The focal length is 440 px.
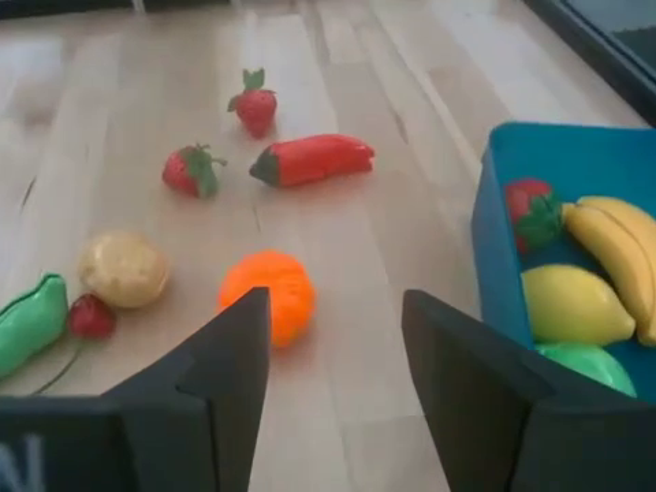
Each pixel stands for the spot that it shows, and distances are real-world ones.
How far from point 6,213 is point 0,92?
16.8 cm

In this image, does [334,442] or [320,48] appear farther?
[320,48]

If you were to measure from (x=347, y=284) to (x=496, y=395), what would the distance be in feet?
0.668

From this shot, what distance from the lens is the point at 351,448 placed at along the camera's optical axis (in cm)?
21.3

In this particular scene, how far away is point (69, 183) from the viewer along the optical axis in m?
0.316

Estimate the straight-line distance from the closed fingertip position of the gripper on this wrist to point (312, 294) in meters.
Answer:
0.120

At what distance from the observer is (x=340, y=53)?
42.8 cm

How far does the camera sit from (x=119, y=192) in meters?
0.312

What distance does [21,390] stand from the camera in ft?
0.731

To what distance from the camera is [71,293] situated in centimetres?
25.9

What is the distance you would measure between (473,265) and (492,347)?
0.214 meters

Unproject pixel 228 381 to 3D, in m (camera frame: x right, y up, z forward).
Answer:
(-0.016, -0.021, 0.068)

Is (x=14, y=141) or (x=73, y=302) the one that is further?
(x=14, y=141)

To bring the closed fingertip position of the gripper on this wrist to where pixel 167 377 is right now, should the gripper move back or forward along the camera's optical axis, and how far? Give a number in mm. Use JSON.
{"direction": "back", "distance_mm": 48}

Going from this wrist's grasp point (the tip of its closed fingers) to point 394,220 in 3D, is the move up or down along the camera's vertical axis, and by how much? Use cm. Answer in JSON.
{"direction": "up", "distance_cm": 3.5}

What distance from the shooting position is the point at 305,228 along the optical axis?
0.966ft

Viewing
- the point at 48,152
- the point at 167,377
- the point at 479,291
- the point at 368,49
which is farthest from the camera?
the point at 368,49

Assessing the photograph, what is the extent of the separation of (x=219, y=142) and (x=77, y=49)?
226 millimetres

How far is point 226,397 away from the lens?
2.62 inches

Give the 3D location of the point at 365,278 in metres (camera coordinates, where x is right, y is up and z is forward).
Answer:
(0.022, -0.020, 0.272)

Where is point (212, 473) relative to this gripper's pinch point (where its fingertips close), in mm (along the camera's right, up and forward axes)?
(-19, -15, -48)

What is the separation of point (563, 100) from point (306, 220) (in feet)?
0.831

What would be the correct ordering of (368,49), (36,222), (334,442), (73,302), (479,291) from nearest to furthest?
(334,442), (73,302), (479,291), (36,222), (368,49)

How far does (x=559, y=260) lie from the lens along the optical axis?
27.5 centimetres

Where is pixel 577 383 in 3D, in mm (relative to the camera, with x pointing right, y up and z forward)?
(35, -19, 65)

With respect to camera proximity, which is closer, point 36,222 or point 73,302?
point 73,302

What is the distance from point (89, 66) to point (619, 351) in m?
0.485
